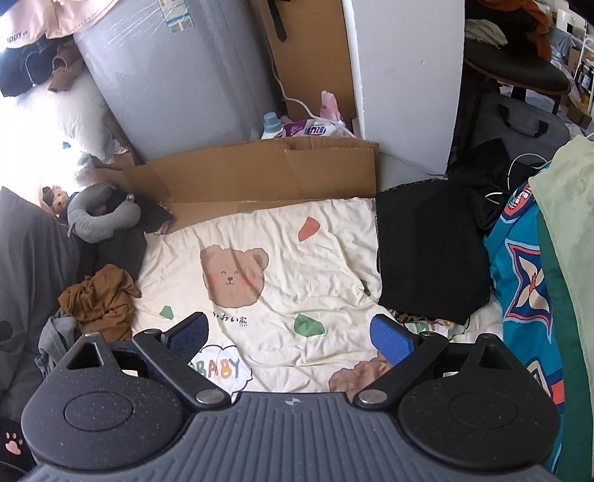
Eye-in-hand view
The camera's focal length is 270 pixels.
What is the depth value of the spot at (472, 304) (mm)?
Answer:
Roughly 513 millimeters.
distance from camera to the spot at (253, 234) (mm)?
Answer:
I'd estimate 802 millimeters.
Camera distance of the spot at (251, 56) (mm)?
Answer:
I'd say 698 millimeters.
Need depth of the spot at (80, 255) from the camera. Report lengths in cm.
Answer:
Around 75.4 centimeters.
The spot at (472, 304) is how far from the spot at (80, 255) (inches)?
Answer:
Somewhere around 46.2 inches.
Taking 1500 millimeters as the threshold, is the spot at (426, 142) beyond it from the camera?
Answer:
no
